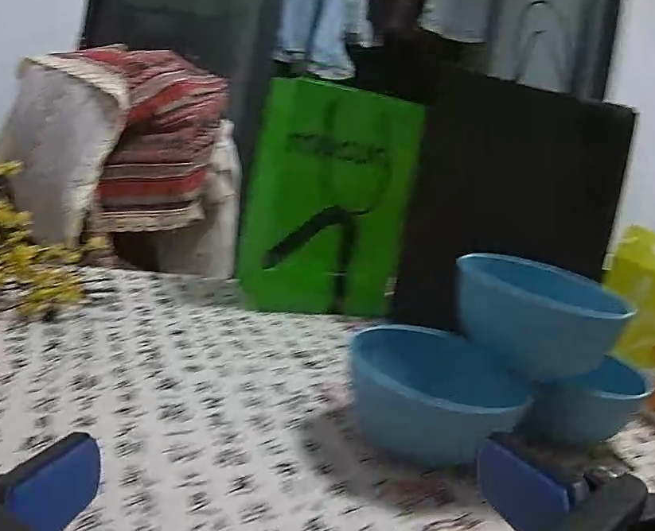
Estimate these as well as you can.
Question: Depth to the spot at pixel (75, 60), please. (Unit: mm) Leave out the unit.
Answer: 1138

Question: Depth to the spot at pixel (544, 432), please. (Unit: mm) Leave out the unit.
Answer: 501

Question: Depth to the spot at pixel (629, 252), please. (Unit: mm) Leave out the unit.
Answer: 662

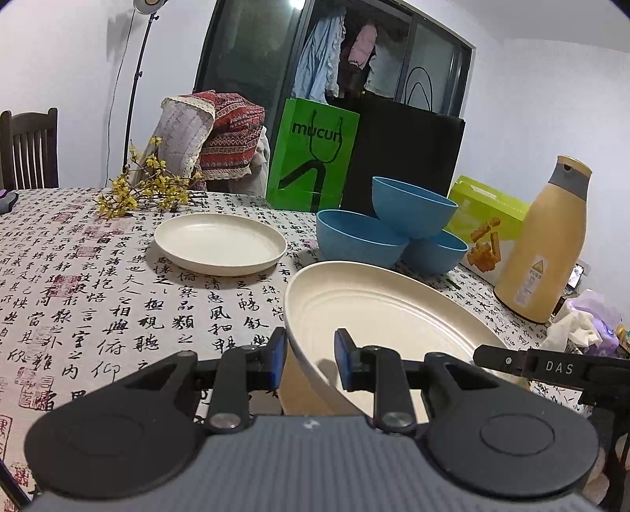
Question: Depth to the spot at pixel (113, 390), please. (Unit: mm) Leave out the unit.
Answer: 60

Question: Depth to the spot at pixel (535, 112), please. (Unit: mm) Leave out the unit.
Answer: 1953

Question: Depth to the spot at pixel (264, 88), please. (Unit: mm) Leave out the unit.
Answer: 1900

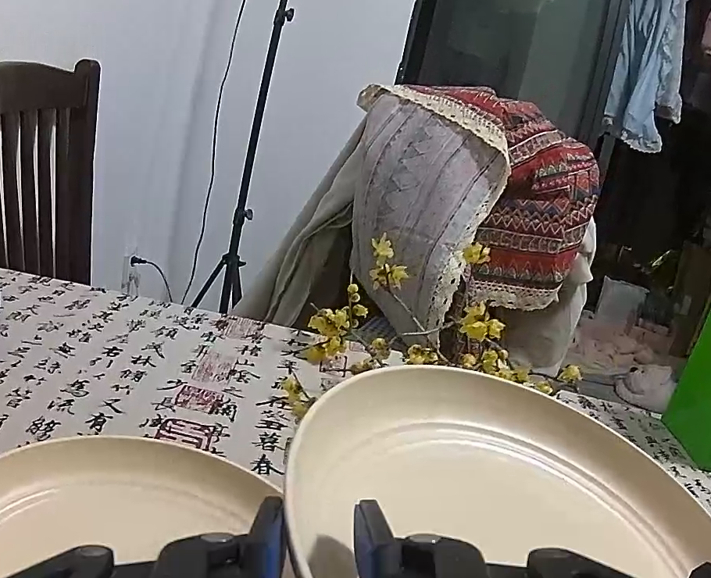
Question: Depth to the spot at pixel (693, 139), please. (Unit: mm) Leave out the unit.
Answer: 3197

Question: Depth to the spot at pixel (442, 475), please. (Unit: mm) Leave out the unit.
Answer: 213

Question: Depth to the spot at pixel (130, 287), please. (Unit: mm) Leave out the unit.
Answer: 1512

